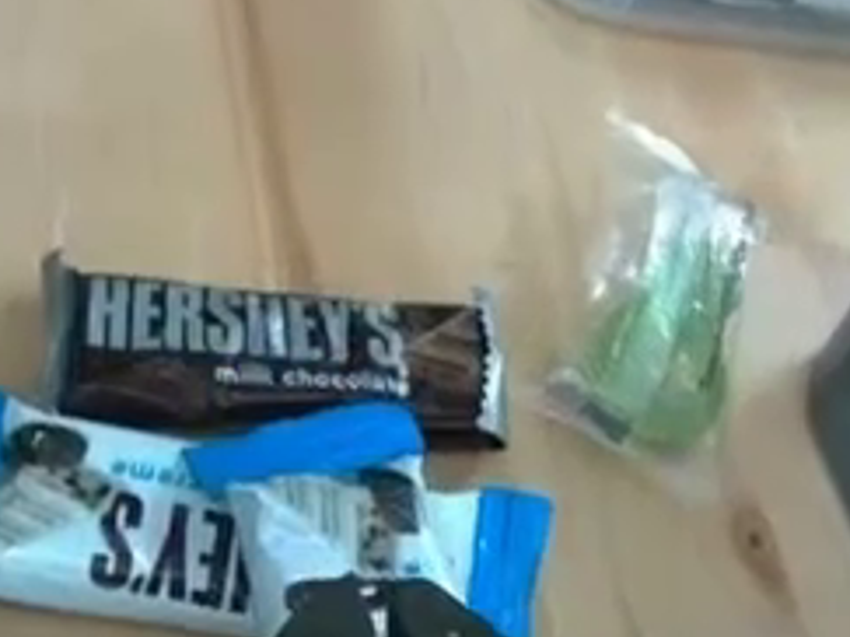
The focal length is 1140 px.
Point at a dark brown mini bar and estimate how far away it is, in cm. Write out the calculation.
Pixel: (183, 355)
Endpoints: (50, 336), (500, 377)
Apparent size = √((500 − 50)² + (377 − 336)²) = 452 px
Physical size ≈ 7.2 cm
Distance = focal length × physical size ÷ apparent size = 1140 × 7.2 ÷ 452 = 18.2 cm
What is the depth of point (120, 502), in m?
0.156
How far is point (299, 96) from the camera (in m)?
0.227
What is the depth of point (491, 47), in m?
0.247
